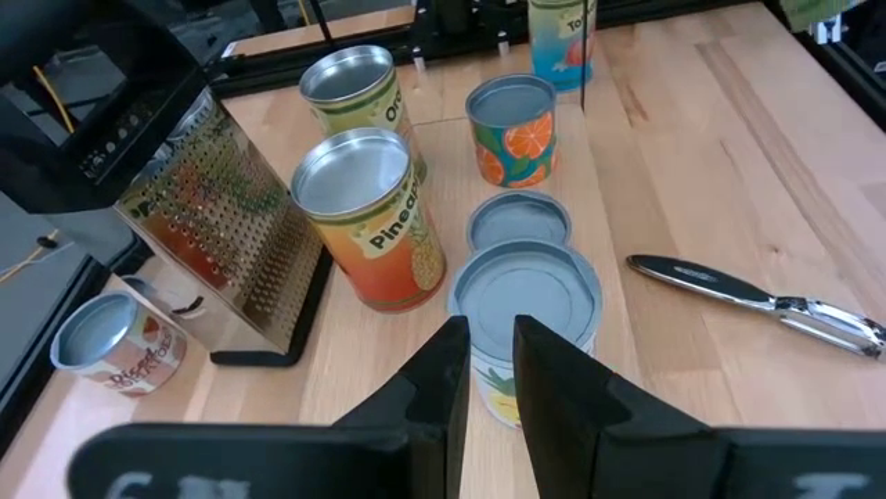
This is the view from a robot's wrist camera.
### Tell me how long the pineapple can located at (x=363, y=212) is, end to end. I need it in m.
0.116

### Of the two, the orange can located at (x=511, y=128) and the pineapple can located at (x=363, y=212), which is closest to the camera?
pineapple can

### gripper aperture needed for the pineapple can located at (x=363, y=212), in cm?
6.0

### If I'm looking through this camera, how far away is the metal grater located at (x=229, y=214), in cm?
29.3

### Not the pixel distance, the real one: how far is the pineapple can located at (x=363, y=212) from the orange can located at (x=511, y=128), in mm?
132

